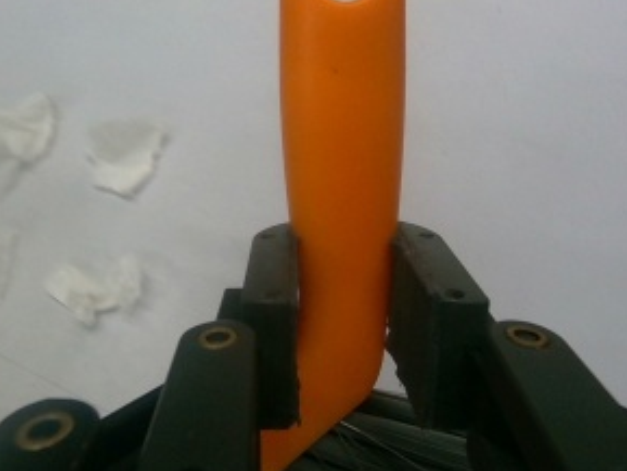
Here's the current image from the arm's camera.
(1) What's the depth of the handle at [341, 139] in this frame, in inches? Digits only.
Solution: 3.4
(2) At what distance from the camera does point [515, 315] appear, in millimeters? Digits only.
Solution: 180
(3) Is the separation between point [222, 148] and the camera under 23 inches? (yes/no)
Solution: yes
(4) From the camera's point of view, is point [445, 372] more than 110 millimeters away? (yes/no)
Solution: no
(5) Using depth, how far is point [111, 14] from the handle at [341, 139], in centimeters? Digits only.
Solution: 30.1
